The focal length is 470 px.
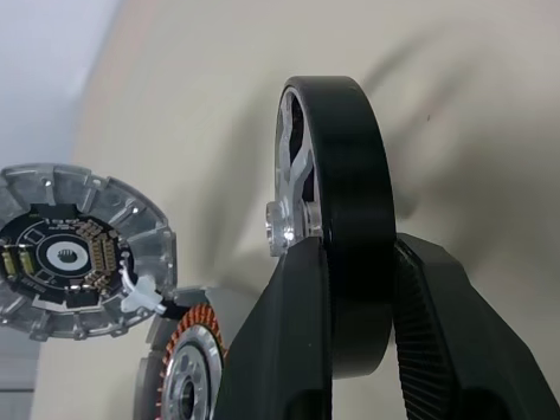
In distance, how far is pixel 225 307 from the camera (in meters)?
0.17

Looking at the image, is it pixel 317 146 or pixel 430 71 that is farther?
pixel 430 71

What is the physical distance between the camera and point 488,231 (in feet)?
0.37

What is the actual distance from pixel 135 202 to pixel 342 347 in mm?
120

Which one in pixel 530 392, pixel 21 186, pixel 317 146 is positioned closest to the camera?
pixel 530 392

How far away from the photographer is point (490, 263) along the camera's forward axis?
0.11 metres

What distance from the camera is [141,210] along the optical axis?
7.36 inches

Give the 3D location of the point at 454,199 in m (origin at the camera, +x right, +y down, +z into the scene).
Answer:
(0.048, -0.003, 0.124)

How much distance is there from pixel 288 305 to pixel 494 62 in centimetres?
9.4

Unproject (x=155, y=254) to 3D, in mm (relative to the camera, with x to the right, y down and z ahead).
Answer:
(-52, 19, 200)

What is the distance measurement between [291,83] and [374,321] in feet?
0.20

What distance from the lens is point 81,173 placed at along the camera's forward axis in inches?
6.88

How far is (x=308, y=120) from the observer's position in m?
0.10

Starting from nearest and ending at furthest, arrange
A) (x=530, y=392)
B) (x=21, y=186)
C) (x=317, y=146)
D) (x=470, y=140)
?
(x=530, y=392)
(x=317, y=146)
(x=470, y=140)
(x=21, y=186)

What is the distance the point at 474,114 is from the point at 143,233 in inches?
5.31

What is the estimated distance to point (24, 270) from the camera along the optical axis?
200mm

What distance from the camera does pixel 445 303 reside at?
6.8 centimetres

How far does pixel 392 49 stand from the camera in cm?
15.6

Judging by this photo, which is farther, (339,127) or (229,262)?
(229,262)

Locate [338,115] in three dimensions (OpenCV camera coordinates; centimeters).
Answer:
(1.2, -1.9, 9.4)

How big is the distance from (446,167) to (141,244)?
12.8cm

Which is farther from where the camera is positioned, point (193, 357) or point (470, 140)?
point (193, 357)
